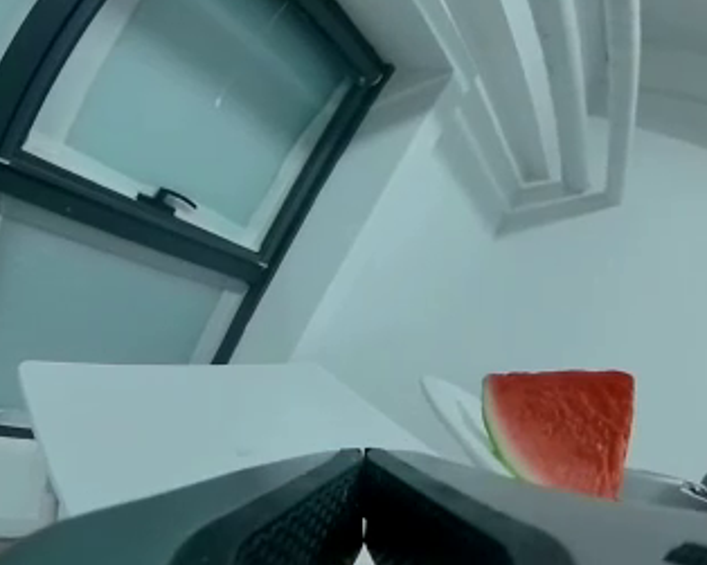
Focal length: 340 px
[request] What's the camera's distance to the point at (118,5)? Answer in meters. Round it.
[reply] 0.59 m
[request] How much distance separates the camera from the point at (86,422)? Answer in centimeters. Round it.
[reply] 35 cm
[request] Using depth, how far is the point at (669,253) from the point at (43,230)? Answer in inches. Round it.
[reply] 91 in
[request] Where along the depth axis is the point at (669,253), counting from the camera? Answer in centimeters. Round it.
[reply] 122 cm
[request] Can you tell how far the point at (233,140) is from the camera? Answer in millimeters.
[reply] 963 mm
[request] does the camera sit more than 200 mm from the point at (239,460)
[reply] Yes
